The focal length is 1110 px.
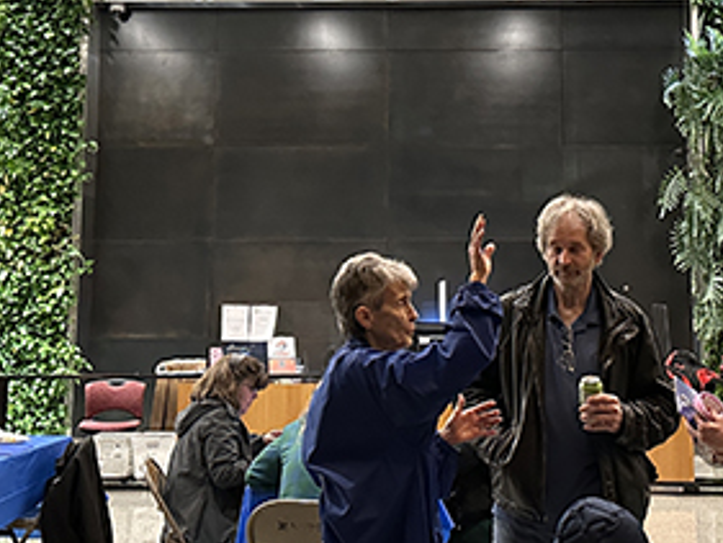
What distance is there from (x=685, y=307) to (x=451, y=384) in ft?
30.2

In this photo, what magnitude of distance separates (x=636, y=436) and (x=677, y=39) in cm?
921

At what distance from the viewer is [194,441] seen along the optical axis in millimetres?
4518

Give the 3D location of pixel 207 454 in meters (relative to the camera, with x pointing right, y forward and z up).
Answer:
(-0.62, 4.46, -0.74)

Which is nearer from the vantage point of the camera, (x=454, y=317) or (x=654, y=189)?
(x=454, y=317)

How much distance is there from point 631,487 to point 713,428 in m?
0.52

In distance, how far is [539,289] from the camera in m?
3.08

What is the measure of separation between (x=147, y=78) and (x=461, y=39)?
10.7 ft

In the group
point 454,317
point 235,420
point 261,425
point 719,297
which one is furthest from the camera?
point 719,297

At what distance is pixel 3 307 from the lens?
1095 centimetres

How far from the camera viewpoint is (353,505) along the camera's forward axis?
8.33 ft

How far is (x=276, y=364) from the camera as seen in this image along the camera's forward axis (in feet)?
30.0

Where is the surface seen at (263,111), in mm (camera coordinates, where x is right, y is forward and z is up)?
(-1010, 11360, 1644)

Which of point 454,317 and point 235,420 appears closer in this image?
point 454,317

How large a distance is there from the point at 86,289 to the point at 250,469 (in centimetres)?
752

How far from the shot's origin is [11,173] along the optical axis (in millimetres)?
10949

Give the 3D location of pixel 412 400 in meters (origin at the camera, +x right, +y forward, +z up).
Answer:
(0.11, 2.45, -0.28)

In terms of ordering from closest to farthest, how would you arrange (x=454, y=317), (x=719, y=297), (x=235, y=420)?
(x=454, y=317)
(x=235, y=420)
(x=719, y=297)

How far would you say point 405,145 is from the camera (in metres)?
11.3

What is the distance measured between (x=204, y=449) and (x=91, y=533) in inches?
43.4

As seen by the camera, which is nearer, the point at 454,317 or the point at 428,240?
the point at 454,317

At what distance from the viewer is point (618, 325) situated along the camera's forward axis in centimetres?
301

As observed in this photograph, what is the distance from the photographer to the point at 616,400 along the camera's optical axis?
2.77 meters
